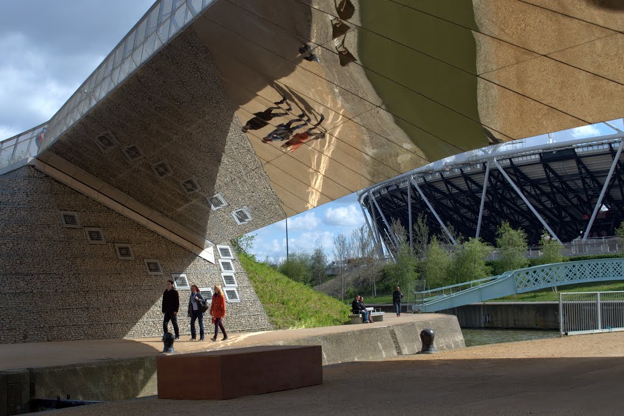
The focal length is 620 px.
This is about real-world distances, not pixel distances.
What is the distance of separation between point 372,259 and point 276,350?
4826 cm

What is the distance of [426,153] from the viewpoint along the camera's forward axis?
1352cm

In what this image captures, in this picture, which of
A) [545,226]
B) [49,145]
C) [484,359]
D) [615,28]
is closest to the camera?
[615,28]

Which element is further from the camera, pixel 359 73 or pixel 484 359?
pixel 484 359

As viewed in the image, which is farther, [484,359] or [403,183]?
[403,183]

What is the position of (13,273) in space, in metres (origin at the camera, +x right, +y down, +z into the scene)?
(-7.64, 1.68, 15.84)

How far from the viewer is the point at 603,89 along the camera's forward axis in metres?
9.13

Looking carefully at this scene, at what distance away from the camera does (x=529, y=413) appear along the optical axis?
557cm

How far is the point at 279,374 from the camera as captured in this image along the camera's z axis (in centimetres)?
834

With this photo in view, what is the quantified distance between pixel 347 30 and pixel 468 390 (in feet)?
17.8

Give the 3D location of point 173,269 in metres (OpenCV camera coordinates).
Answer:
(-4.32, 1.92, 19.28)

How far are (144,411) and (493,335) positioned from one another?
2432cm

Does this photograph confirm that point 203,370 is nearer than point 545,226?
Yes

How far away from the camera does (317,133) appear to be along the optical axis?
13484mm

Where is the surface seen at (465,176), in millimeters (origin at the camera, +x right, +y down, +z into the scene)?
(13333, -2704, 53812)

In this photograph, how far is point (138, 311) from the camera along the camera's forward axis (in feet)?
57.7

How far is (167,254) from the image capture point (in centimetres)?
1942

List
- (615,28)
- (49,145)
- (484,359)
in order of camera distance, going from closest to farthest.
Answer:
(615,28) → (484,359) → (49,145)

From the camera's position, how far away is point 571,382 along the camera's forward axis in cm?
803

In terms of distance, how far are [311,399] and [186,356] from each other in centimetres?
169

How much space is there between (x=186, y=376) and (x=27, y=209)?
36.9ft

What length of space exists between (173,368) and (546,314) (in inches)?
1018

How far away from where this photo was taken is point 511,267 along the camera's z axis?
45.4 m
